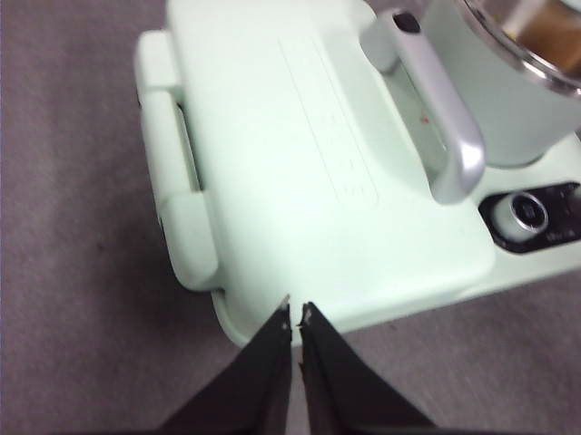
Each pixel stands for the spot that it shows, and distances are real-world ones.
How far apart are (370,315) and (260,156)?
110mm

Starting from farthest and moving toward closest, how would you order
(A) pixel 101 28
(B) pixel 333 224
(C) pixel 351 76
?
(A) pixel 101 28 > (C) pixel 351 76 > (B) pixel 333 224

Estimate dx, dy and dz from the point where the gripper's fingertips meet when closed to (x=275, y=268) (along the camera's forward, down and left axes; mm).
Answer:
(88, -3, 12)

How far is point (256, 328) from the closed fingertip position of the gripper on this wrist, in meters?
0.089

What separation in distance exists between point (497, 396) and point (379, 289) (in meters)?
0.168

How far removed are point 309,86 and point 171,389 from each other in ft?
0.700

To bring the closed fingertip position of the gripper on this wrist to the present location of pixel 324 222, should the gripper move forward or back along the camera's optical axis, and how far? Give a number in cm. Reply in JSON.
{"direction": "forward", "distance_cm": 10.7}

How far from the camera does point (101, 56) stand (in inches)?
13.87

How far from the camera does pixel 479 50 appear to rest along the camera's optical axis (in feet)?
0.890

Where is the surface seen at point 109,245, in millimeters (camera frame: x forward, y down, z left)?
(283, 19, 128)

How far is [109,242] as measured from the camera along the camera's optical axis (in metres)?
0.284

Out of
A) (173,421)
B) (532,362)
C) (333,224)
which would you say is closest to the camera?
(173,421)

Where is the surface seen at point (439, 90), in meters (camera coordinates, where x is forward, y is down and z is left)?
(0.252, -0.078, -0.086)

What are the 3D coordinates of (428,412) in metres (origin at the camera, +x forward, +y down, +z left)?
(0.292, 0.138, -0.092)

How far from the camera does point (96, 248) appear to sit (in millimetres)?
280

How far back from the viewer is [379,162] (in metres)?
0.261

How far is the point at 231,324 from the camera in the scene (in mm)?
223

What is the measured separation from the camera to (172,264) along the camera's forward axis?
8.80 inches

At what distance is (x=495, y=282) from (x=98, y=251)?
0.882ft

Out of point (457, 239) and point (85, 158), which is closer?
point (457, 239)

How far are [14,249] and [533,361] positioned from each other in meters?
0.385

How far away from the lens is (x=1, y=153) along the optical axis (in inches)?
11.44

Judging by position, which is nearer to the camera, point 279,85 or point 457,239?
point 457,239

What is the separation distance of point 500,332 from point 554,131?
0.160 meters

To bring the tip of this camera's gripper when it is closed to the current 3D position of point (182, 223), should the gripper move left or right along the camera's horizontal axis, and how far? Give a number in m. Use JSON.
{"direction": "left", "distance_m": 0.062}

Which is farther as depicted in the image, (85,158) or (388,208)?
(85,158)

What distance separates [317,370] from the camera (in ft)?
0.285
